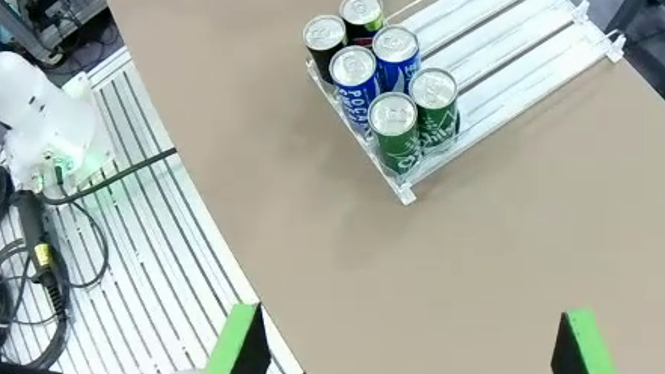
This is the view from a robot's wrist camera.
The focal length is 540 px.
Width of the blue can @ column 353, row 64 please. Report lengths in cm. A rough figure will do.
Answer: 5 cm.
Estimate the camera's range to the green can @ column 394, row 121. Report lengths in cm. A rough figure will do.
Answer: 56 cm.
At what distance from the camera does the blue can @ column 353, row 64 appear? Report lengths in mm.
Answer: 591 mm.
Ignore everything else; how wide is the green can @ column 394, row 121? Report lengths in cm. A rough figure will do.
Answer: 5 cm.
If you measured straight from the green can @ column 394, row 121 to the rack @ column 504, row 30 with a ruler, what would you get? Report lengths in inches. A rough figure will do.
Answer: 11 in.
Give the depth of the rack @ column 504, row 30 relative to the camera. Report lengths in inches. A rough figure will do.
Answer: 30 in.
